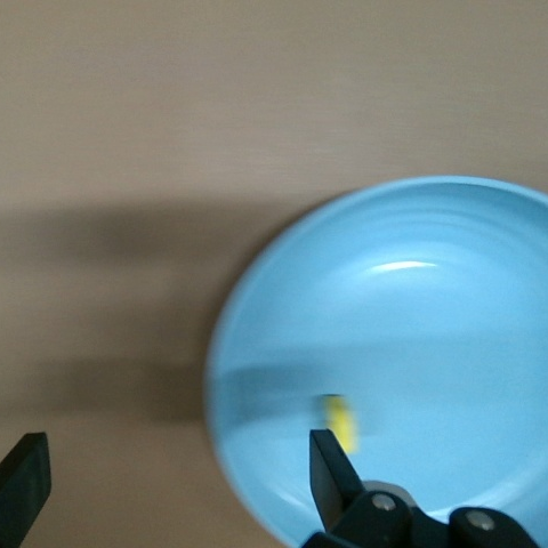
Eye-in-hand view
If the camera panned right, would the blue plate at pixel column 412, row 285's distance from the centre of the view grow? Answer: no
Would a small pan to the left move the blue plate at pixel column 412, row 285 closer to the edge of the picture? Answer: yes
